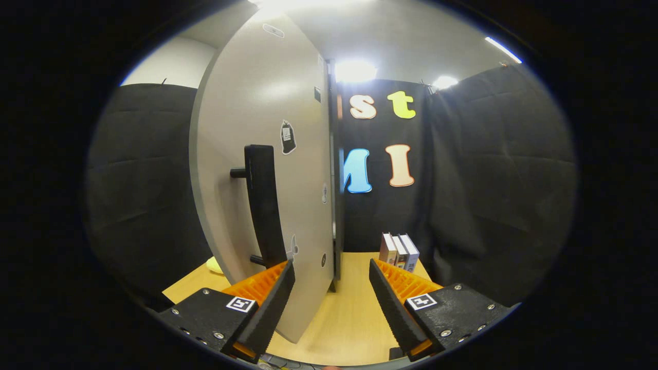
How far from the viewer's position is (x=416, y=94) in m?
0.94

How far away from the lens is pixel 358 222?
1.08 m

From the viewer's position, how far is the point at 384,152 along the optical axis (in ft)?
3.34

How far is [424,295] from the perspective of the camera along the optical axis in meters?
0.07

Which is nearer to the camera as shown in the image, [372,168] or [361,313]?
[361,313]

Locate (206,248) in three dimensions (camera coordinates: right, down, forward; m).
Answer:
(-0.942, 0.481, 0.912)

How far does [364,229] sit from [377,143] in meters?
0.66

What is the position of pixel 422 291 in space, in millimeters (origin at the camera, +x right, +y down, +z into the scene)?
(60, 77, 82)

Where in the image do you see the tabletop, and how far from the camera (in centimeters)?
(349,313), 44.5 centimeters

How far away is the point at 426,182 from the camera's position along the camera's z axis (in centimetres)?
100.1

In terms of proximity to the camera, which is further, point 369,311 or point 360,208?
point 360,208

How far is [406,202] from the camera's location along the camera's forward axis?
1.03 metres

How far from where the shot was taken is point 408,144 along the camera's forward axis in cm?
99.2

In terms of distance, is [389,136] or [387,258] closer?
[387,258]

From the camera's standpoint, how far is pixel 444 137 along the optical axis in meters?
0.87

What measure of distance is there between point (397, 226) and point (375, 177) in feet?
1.33

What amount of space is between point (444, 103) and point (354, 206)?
3.393 feet

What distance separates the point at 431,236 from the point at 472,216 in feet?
1.23
